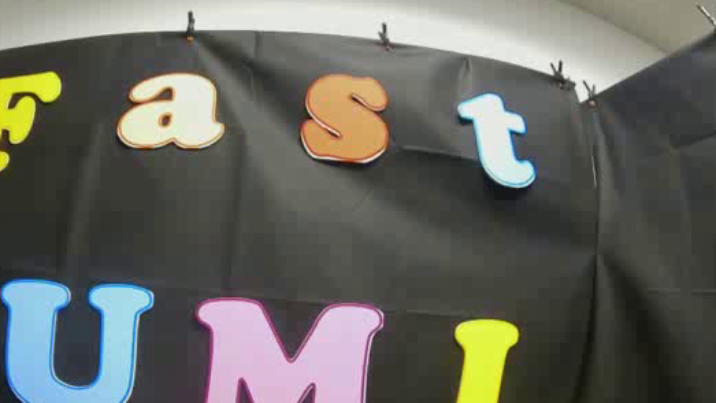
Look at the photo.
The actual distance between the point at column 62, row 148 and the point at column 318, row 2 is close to 77 centimeters.
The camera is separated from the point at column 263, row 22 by 103 centimeters.
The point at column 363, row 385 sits 76 centimeters from the camera.
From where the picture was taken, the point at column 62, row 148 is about 78 centimeters away.
